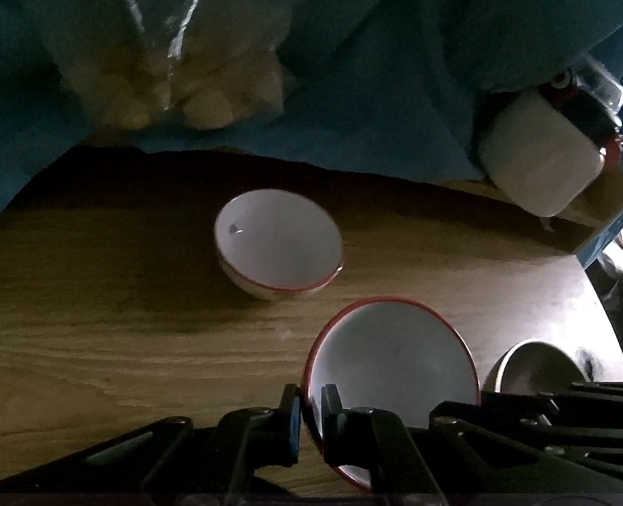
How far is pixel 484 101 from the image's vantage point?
0.29 metres

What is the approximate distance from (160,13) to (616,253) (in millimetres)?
1673

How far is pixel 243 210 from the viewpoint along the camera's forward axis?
0.26m

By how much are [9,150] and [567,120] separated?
1.337 ft

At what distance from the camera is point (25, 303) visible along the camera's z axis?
7.57 inches

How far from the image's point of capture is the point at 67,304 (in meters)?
0.20

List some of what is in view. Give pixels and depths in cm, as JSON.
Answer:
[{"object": "white container", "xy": [541, 162], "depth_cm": 27.2}, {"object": "tilted bowl", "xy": [394, 360], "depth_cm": 17.2}, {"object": "metal bowl", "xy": [536, 372], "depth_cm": 24.2}, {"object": "wooden table", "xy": [104, 334], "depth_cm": 20.0}]

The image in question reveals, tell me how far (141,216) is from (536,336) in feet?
1.17

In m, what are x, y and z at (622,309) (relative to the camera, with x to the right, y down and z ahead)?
(1.199, 0.172, 1.096)

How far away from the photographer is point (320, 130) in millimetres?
270

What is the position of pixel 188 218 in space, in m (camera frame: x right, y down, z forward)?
(-0.091, -0.027, 0.272)

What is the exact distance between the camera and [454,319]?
0.29 meters

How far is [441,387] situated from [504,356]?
0.08m

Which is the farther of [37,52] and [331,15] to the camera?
[331,15]

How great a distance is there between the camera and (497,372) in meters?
0.21

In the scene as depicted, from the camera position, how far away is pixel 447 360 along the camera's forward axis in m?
0.17

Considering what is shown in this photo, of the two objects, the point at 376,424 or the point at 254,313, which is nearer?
the point at 376,424

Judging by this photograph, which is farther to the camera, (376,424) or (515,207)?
(515,207)
